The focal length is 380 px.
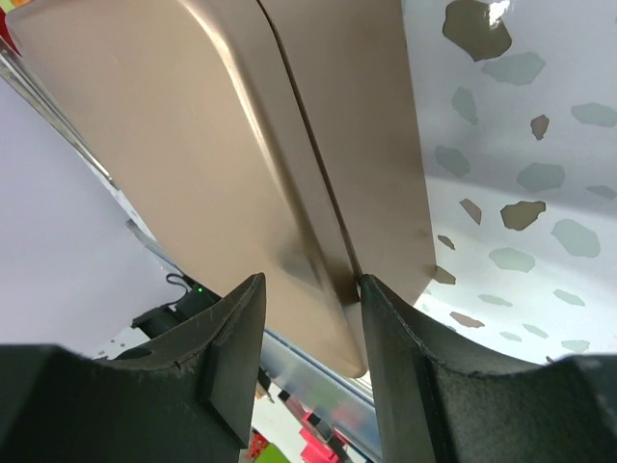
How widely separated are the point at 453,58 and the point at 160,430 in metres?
0.126

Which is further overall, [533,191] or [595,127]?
[533,191]

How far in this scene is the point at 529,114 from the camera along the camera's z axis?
0.381 ft

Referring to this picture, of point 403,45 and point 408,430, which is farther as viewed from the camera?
point 403,45

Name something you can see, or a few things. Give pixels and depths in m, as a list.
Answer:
- tin (222, 145): 0.109 m

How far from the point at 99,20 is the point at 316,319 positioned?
0.125 meters

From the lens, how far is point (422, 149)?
6.03 inches

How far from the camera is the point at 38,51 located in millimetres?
160

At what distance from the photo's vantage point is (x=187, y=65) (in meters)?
0.093

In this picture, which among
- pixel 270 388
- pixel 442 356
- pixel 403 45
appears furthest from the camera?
pixel 270 388

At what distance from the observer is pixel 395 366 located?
87 mm

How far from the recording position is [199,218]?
0.539 feet

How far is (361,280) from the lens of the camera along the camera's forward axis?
0.148 m

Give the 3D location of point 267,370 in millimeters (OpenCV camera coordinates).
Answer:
(-125, 343, 972)

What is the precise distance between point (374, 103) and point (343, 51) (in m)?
0.022

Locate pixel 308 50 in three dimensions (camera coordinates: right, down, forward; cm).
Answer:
(-0.2, -4.8, 9.7)

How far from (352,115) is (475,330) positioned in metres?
0.162

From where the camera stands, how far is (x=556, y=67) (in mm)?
103
